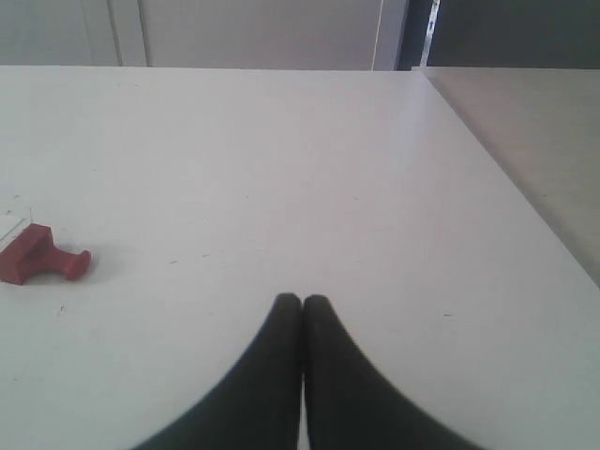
Tell me the distance between the camera and the spot at column 190, row 52. It's about 88.2 centimeters away.
If you measured straight from the spot at column 247, row 143 to the spot at column 173, row 397 with a ruler, what would you get? Close to 28.0 centimeters.
Tell me the distance between the spot at column 563, row 391 and the spot at column 86, row 297. Around 29.2 centimeters.
Can you tell if the spot at column 563, row 391 is more than 10 centimeters away from the camera? Yes.
